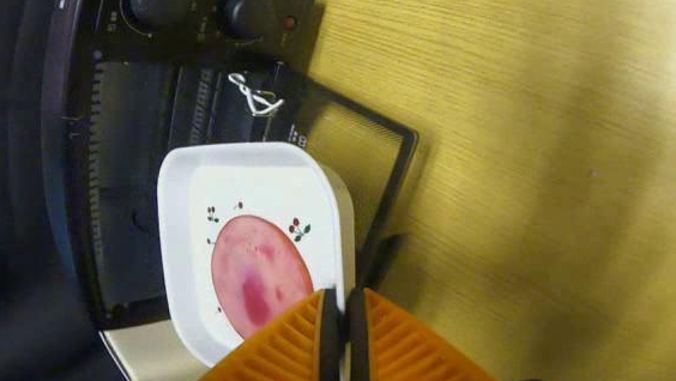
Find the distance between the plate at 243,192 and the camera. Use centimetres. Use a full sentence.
From the lens, the plate at 243,192 is about 21.1 centimetres away.
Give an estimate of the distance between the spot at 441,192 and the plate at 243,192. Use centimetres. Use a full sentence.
The direct distance between the spot at 441,192 and the plate at 243,192 works out to 13.5 centimetres.
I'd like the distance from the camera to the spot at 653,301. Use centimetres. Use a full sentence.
The distance from the camera to the spot at 653,301 is 17.4 centimetres.
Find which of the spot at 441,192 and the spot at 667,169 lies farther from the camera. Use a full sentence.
Measured from the camera, the farther of the spot at 441,192 and the spot at 667,169 is the spot at 441,192.
